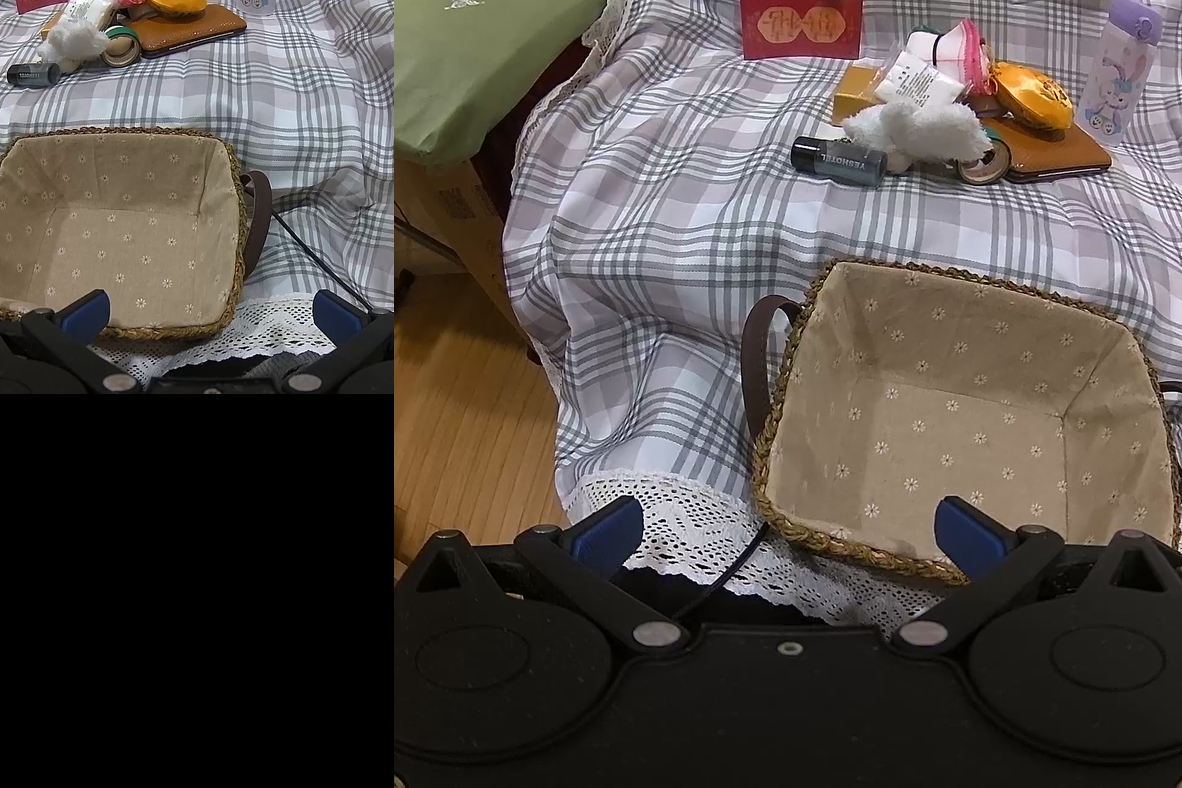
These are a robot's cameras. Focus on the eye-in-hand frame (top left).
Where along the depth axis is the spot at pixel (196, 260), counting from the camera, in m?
0.311 meters.
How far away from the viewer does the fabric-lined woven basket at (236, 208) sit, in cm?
24.9 centimeters.
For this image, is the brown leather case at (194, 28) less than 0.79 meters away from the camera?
Yes.
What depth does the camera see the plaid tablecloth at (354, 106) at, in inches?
11.6 inches.
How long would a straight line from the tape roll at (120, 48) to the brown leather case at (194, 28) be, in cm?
9.8 centimeters.
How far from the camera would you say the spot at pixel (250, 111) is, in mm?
302 millimeters.
